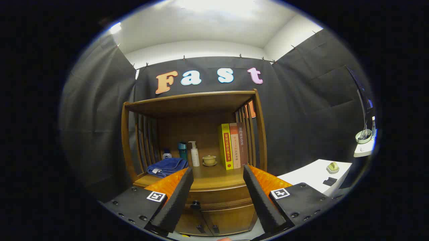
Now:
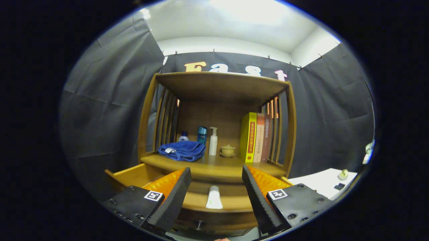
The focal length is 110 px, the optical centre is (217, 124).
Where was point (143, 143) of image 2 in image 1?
[131, 166]
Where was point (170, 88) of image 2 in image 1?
[142, 112]
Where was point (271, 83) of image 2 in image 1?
[238, 95]
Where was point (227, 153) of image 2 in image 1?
[209, 163]
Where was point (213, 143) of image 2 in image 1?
[195, 156]
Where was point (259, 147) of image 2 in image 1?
[237, 154]
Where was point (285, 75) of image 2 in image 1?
[258, 72]
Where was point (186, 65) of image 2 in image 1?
[158, 77]
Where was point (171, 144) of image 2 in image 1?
[156, 164]
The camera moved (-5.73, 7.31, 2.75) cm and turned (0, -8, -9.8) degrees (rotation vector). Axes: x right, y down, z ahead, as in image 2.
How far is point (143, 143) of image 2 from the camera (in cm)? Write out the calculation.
Match in image 1: (131, 166)
Lens distortion: too large to triangulate
Depth: about 33.5 cm
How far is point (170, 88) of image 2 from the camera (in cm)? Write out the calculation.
Match in image 1: (142, 112)
Lens distortion: too large to triangulate
Depth: about 47.1 cm
